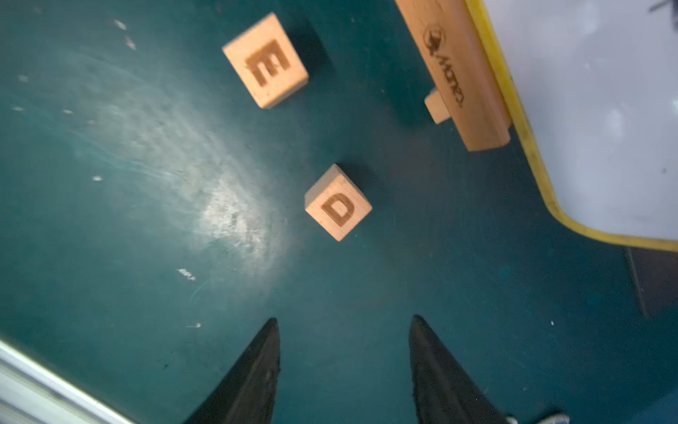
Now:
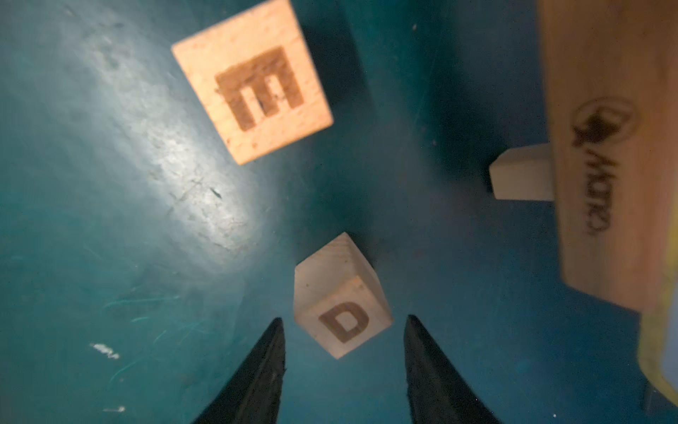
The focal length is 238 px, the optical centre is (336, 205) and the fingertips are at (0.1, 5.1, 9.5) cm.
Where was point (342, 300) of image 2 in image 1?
[334, 192]
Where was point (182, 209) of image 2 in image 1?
[227, 161]
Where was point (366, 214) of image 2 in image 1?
[347, 147]
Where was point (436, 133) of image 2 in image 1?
[382, 84]
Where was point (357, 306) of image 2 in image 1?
[344, 196]
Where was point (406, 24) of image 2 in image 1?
[348, 19]
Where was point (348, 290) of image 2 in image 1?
[336, 184]
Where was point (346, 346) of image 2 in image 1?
[343, 229]
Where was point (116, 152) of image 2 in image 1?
[186, 128]
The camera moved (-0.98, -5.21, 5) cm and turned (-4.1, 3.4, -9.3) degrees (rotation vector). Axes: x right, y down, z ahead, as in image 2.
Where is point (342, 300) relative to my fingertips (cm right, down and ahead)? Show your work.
Match in image 1: (334, 192)
Lens distortion: small
Corrected for the turn = (334, 192) rotated by (4.1, -3.4, 9.3) degrees = (323, 174)
Shift in y = 174 − 300 = -126 px
Pixels from centre = 174 − 205 = -31 px
Depth = (focal length × move down − pixels from centre × move ahead) ÷ shift = (238 × (-5.21) − (-31) × 5) ÷ (-126) = (-1239.98 − (-155)) ÷ (-126) = -1084.98 ÷ (-126) = 8.6 cm
Right of the camera ≈ 0.2 cm
Down from the camera ≈ 3.2 cm
From the fingertips = (right, down, depth) − fingertips = (0.2, 3.2, 8.6) − (0.1, 5.1, 9.5) = (0.1, -1.9, -0.9) cm
Between the fingers? no
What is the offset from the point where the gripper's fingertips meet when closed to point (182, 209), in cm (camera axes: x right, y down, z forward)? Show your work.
Match in image 1: (227, 161)
Lens distortion: small
Corrected for the turn = (227, 161) rotated by (4.1, -3.4, 9.3) degrees = (218, 122)
Shift in y = 122 − 209 = -87 px
Pixels from centre = 122 − 205 = -83 px
Depth = (focal length × move down − pixels from centre × move ahead) ÷ shift = (238 × (-5.21) − (-83) × 5) ÷ (-87) = (-1239.98 − (-415)) ÷ (-87) = -824.98 ÷ (-87) = 9.5 cm
Right of the camera = (x − centre x) × depth ÷ focal length = (182 − 336) × 9.5 ÷ 238 = -6.1 cm
Down from the camera = (y − centre y) × depth ÷ focal length = (209 − 205) × 9.5 ÷ 238 = 0.2 cm
From the fingertips = (right, down, depth) − fingertips = (-6.1, 0.2, 9.5) − (0.1, 5.1, 9.5) = (-6.2, -4.9, 0.0) cm
Between the fingers? no
